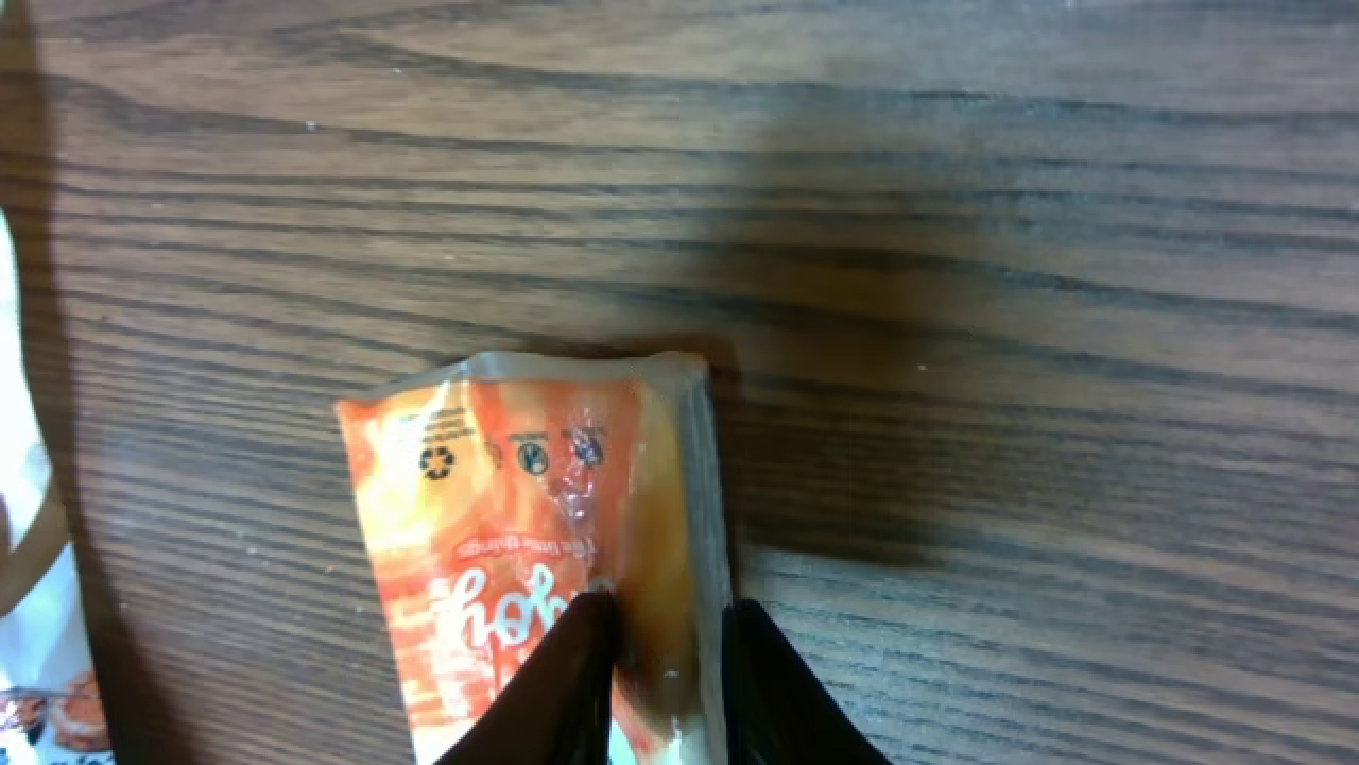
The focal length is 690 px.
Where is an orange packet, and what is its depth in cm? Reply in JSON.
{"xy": [536, 457], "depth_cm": 10.1}
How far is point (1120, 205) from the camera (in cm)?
8.9
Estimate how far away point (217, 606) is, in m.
0.147
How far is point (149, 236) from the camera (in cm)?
13.1
